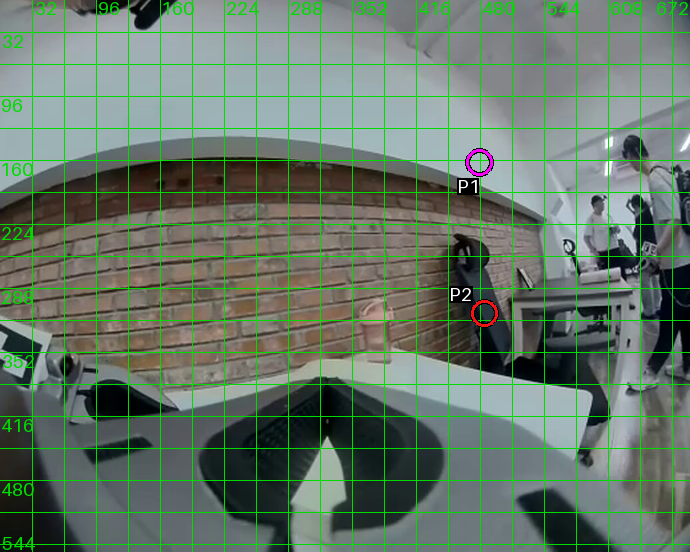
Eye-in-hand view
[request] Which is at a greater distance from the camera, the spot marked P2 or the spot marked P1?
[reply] The spot marked P1.
